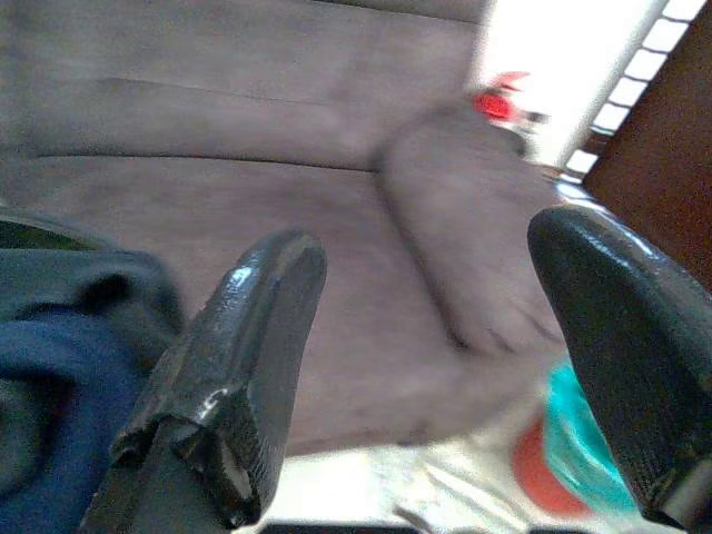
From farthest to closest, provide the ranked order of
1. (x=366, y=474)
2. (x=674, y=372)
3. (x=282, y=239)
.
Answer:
(x=366, y=474), (x=282, y=239), (x=674, y=372)

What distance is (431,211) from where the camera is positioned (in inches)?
31.26

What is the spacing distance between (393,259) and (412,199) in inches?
4.63

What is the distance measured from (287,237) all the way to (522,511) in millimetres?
1096

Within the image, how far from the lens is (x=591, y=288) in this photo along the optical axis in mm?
80

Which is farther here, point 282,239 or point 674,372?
point 282,239

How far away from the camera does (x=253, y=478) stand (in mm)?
64

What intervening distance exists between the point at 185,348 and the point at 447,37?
101.2cm

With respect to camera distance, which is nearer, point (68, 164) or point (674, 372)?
point (674, 372)

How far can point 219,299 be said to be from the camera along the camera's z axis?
0.227 ft

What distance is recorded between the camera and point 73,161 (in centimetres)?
81.9

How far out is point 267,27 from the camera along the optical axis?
0.826m

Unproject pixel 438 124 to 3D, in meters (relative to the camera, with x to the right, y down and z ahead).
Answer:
(0.165, -0.280, 0.915)

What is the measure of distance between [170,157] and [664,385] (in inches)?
35.28

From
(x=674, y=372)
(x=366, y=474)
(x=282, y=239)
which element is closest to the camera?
(x=674, y=372)

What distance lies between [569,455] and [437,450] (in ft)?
1.010

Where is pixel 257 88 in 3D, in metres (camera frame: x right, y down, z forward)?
(-0.187, -0.327, 0.849)

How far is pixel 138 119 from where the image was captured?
0.829 meters

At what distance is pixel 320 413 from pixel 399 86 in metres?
0.658

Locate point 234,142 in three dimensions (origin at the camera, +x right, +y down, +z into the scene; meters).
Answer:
(-0.237, -0.230, 0.871)

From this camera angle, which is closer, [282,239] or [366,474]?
[282,239]

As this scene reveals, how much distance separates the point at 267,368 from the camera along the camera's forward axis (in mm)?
66

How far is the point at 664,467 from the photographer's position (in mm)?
64
